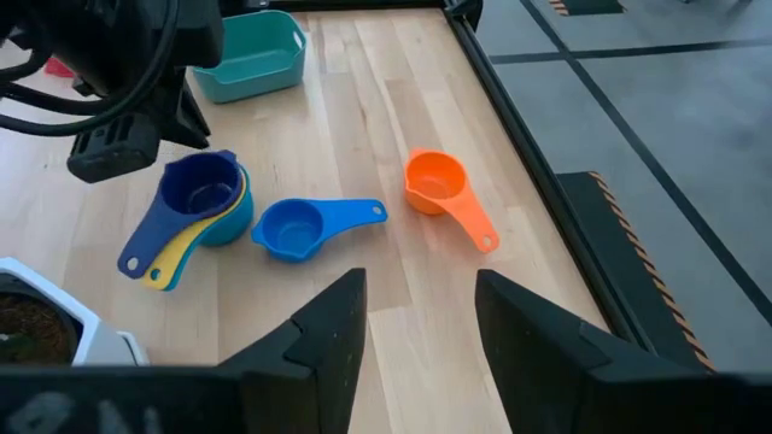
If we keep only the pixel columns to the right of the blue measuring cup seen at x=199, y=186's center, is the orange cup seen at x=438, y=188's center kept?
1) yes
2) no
1)
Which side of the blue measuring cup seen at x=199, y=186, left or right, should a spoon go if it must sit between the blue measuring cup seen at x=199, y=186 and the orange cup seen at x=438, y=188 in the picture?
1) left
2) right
2)
